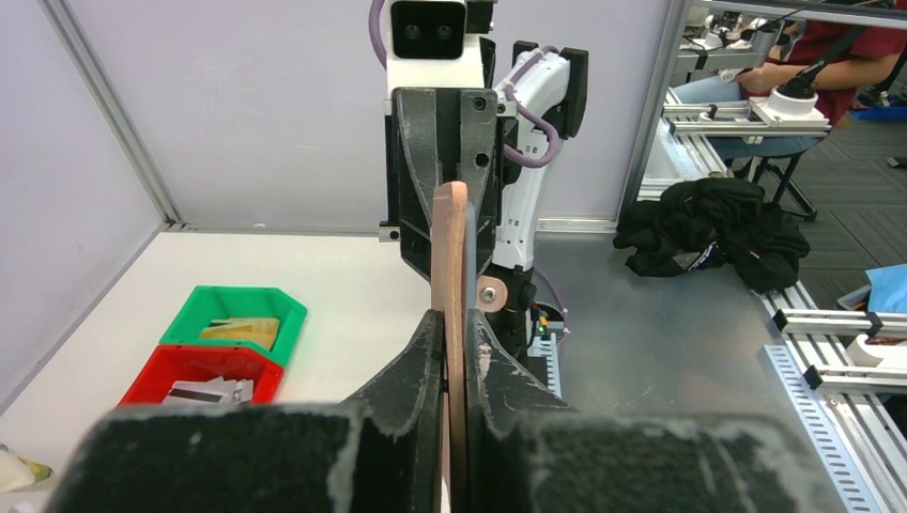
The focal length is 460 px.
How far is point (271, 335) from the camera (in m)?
0.76
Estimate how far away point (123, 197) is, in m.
0.94
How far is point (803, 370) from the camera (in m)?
0.71
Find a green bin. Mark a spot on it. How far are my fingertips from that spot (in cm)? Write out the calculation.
Where the fingertips would meet: pixel (454, 315), depth ≈ 14.9 cm
Green bin: pixel (215, 301), depth ≈ 77.3 cm
Ahead = object depth - fingertip depth = 77.3 - 14.9 = 62.4 cm
Right of the fingertips ≈ -41.0 cm
Down from the fingertips ≈ 5.5 cm
Straight-line distance = √(ahead² + right² + down²) = √(62.4² + (-41.0)² + 5.5²) = 74.9 cm
